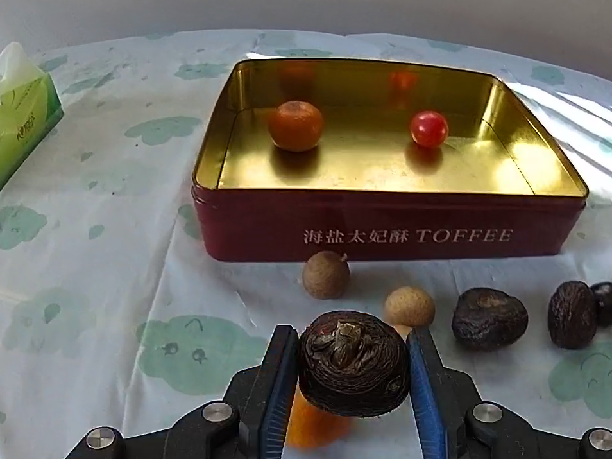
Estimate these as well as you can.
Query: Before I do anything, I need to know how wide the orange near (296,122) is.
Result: 4.1 centimetres.
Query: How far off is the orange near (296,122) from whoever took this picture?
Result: 27.5 centimetres.
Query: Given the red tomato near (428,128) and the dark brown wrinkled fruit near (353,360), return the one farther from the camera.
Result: The red tomato.
